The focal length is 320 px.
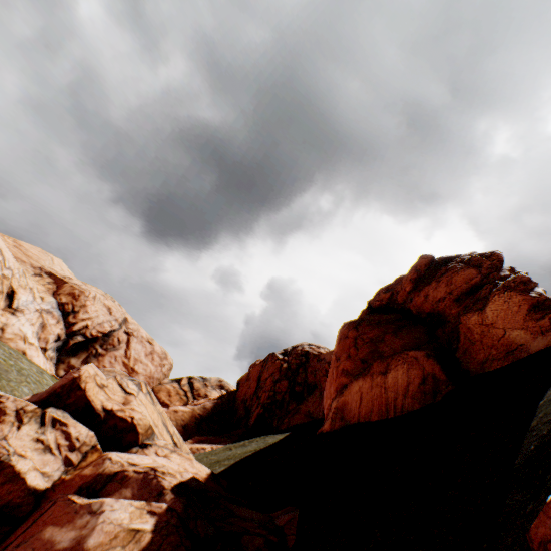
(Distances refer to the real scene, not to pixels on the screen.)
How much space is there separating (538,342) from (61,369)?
59.9 metres

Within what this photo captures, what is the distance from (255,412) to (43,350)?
35.1m

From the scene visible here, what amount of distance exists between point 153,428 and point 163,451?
5.24 feet

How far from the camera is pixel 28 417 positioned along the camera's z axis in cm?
1233

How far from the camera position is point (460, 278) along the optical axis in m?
15.7

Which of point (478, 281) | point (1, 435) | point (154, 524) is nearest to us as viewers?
point (154, 524)

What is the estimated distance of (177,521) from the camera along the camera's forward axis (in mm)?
8407

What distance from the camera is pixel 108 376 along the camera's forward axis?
763 inches

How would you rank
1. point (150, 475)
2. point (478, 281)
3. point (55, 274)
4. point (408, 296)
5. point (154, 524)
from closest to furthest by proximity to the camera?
point (154, 524)
point (150, 475)
point (478, 281)
point (408, 296)
point (55, 274)

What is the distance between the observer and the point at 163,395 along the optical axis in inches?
2360

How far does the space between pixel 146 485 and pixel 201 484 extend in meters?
2.83

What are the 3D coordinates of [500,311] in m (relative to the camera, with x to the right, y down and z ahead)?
(8.42, 1.30, 12.61)

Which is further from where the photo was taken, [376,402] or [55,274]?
[55,274]

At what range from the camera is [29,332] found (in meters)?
42.9

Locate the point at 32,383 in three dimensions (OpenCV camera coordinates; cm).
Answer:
(-2274, 1002, 2939)

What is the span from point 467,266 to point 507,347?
15.4 feet

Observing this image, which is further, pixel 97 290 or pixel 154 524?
pixel 97 290

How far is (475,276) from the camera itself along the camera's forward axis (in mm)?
15350

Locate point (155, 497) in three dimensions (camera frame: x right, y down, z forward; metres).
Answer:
(-3.49, 6.41, 9.49)

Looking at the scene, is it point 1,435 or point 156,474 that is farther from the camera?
point 1,435

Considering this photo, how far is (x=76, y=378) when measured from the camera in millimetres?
15089

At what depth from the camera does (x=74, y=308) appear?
51.6 metres

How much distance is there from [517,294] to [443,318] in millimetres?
4494
